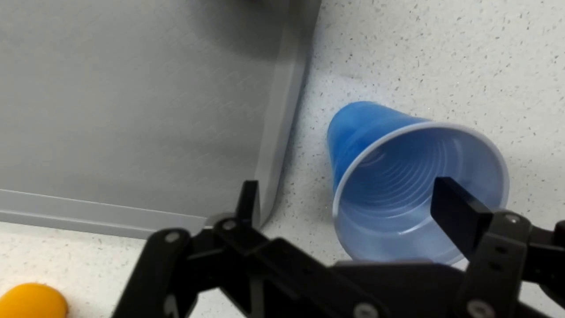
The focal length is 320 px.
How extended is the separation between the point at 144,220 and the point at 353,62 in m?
0.222

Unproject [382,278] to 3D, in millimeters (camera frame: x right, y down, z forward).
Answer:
(26, 34, 88)

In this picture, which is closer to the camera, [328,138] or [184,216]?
[328,138]

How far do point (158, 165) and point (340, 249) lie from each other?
0.620ft

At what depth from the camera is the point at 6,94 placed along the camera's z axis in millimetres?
241

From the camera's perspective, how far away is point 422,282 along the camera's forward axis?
8.6 cm

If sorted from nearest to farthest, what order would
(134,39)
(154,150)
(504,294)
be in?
(504,294) → (134,39) → (154,150)

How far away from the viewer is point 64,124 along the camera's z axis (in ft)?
0.830

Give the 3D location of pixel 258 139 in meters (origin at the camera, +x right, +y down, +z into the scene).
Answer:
(-0.023, -0.013, 0.269)

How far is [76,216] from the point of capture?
0.271m

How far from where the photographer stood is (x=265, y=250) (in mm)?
93

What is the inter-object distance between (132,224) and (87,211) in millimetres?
39

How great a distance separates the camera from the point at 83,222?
270 millimetres

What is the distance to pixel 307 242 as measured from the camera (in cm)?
31.5

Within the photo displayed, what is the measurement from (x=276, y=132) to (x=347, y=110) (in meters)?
0.060

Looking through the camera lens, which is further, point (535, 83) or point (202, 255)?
point (535, 83)

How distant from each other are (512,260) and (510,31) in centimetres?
24.2

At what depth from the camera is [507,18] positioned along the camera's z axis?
250 mm

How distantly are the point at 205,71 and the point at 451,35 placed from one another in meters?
0.194

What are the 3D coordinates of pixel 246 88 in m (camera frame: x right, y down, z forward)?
(-0.031, -0.052, 0.253)

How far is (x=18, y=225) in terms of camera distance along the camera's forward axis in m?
0.284

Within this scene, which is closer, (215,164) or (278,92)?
(278,92)

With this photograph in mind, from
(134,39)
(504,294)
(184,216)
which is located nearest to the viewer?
(504,294)
